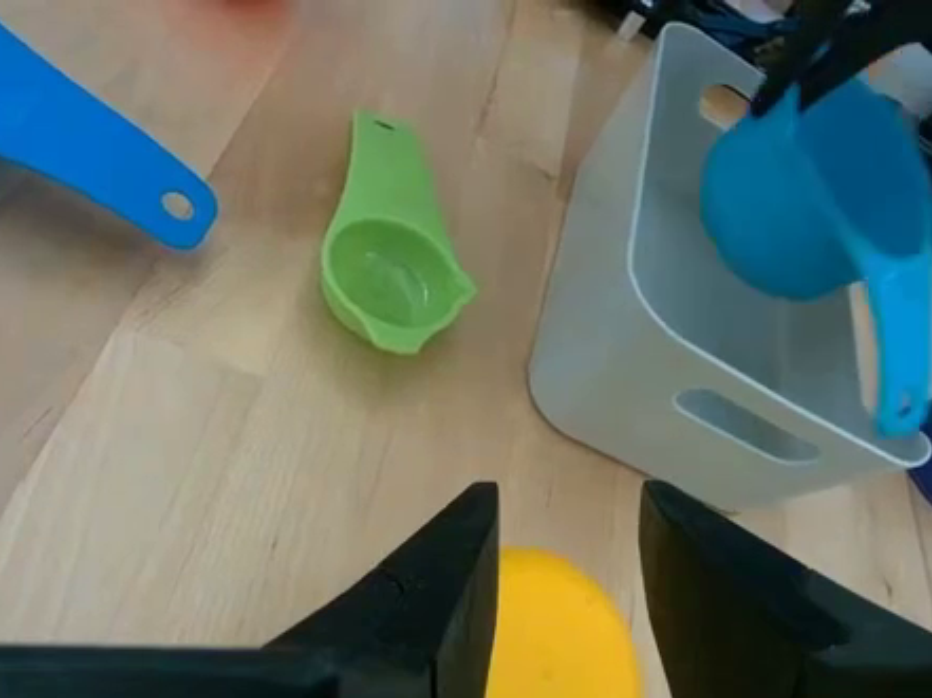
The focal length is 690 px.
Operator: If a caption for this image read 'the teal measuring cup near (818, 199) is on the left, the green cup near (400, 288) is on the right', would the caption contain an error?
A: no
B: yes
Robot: B: yes
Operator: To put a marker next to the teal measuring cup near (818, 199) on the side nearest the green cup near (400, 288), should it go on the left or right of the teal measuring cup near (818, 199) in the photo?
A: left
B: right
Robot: A: left
